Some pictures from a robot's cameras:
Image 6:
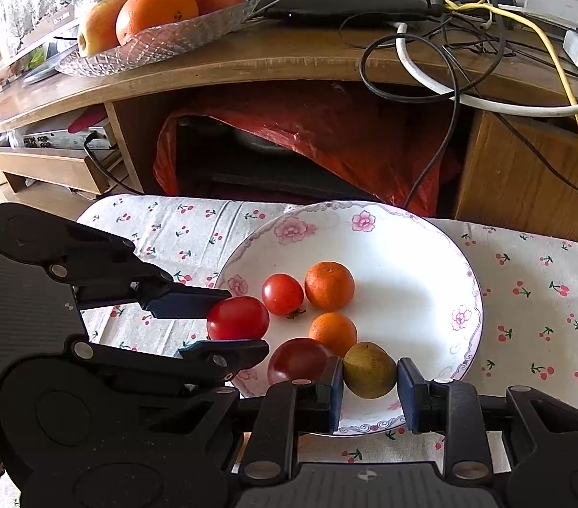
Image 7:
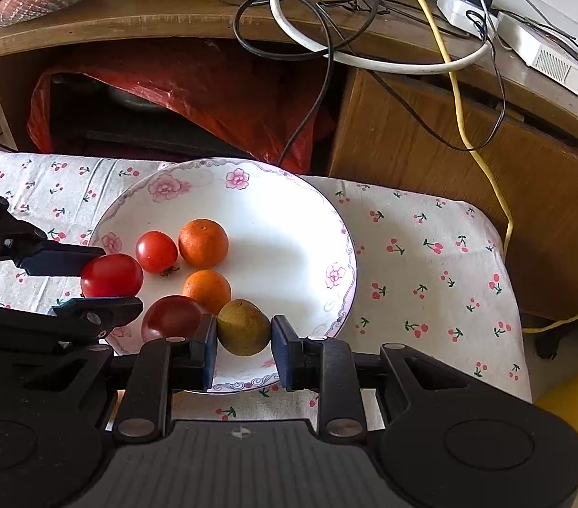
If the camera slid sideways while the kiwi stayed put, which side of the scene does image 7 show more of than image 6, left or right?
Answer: Right.
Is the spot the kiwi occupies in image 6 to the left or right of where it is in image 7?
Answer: Right.
